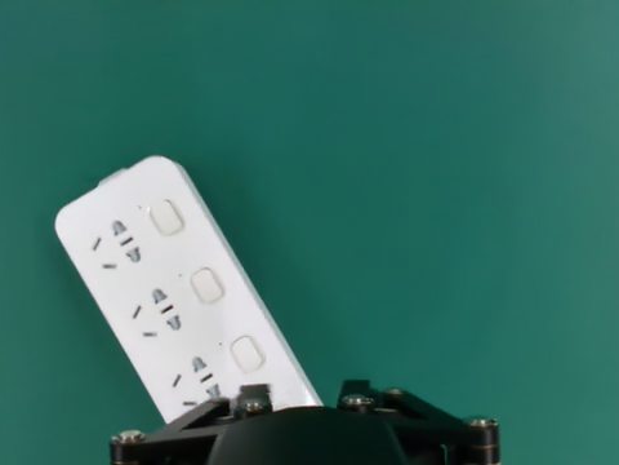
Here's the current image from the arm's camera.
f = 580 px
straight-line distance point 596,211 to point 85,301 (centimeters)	30.0
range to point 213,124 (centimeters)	34.2
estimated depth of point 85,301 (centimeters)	33.9
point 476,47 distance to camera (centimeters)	34.1
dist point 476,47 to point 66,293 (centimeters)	27.8
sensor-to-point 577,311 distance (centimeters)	33.6
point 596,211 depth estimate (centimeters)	33.8
